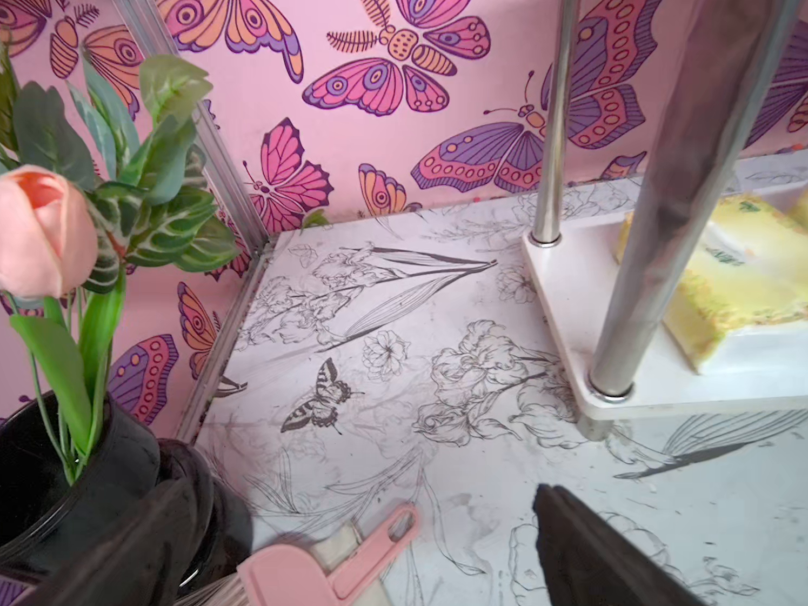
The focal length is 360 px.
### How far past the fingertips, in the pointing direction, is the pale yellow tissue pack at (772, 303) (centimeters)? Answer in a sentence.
In the pointing direction, the distance still to close between the jaws and the pale yellow tissue pack at (772, 303) is 12.8 centimeters.

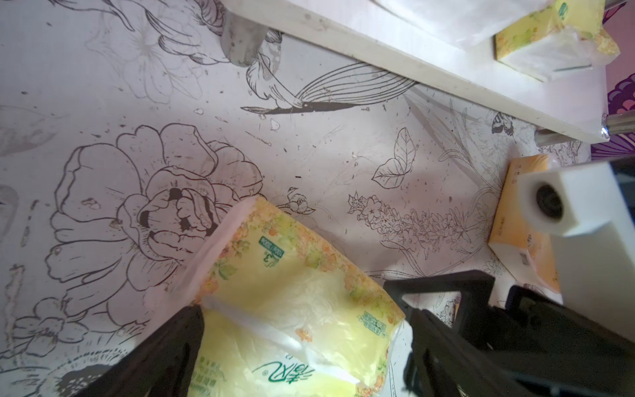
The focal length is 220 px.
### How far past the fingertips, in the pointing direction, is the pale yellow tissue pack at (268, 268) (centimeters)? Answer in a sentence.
In the pointing direction, the distance still to close between the jaws and the pale yellow tissue pack at (268, 268) is 1.7 centimeters.

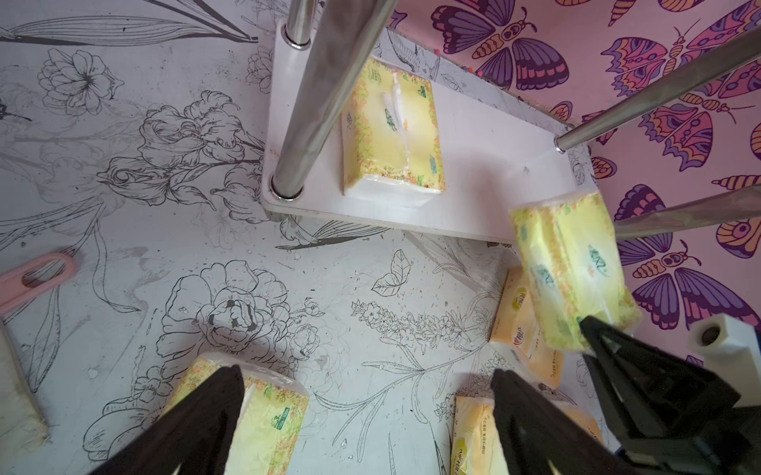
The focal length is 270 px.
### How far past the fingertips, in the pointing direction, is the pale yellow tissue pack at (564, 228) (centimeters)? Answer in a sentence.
In the pointing direction, the distance still to close between the jaws and the pale yellow tissue pack at (564, 228) is 13.8 centimeters.

